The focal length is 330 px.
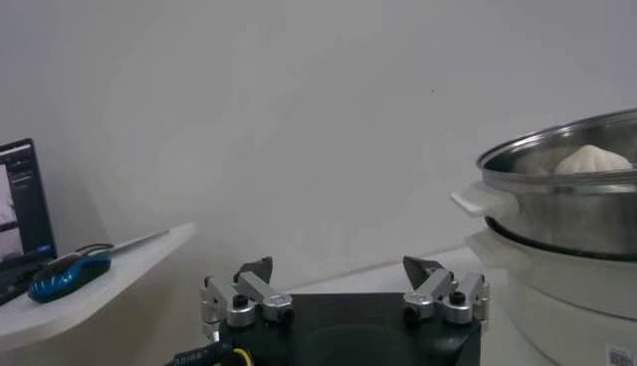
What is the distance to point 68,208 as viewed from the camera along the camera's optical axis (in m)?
0.706

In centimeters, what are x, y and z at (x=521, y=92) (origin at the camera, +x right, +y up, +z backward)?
(38.6, 18.2, -62.1)

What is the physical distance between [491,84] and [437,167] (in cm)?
18.5

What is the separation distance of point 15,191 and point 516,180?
0.846 metres

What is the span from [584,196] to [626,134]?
0.263m

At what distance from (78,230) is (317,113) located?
1.899 feet

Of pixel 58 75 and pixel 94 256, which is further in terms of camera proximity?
pixel 58 75

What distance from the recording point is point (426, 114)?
640 millimetres

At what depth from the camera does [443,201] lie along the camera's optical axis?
0.669m

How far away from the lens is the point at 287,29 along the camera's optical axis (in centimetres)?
62.7

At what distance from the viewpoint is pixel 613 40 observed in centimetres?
58.5

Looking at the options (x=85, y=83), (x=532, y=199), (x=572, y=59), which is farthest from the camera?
(x=85, y=83)

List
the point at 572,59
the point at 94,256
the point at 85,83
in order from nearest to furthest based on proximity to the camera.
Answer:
1. the point at 94,256
2. the point at 572,59
3. the point at 85,83

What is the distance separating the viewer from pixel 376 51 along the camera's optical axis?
626 millimetres

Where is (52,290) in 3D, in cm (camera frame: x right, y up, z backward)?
(-30.7, -11.8, -37.4)

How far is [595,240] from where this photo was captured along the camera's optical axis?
26.0 centimetres

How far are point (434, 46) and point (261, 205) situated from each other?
46.1 centimetres

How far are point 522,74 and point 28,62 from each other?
976 mm

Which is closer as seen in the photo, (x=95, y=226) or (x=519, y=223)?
(x=519, y=223)

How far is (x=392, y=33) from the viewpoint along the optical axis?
2.031 ft

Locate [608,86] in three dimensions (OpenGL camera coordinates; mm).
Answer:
(531, 187, -597)

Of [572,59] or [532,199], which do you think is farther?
[572,59]

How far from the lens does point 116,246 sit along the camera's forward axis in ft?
2.101
